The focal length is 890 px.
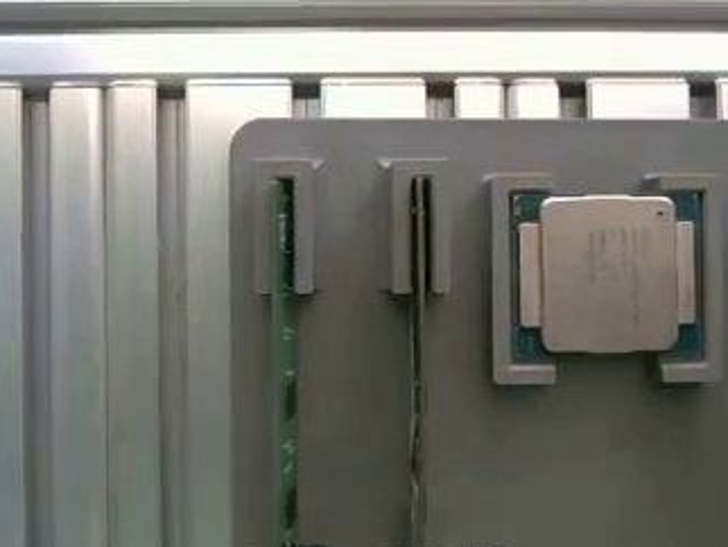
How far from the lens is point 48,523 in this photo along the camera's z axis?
257 mm

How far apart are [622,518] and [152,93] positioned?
0.18 meters

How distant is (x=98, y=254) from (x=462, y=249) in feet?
0.34

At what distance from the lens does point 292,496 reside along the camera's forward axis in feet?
0.80

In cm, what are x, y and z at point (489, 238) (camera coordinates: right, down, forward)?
(3.6, -1.0, 25.6)

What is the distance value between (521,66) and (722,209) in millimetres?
72

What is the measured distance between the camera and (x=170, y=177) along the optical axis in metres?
0.26

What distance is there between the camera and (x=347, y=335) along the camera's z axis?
25.5 cm

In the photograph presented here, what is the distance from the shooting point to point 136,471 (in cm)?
25.8

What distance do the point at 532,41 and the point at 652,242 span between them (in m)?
0.07

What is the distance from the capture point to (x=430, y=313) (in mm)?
256

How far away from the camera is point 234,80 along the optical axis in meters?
0.26

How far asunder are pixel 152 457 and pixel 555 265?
12.7 cm

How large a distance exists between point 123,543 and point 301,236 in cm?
10.6

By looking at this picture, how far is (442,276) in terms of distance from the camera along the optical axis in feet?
0.77

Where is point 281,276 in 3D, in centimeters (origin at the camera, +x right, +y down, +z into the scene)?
(-2.2, 0.1, 23.2)

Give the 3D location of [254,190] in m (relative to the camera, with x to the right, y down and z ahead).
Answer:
(-0.032, -0.024, 0.255)

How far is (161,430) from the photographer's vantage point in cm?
25.9
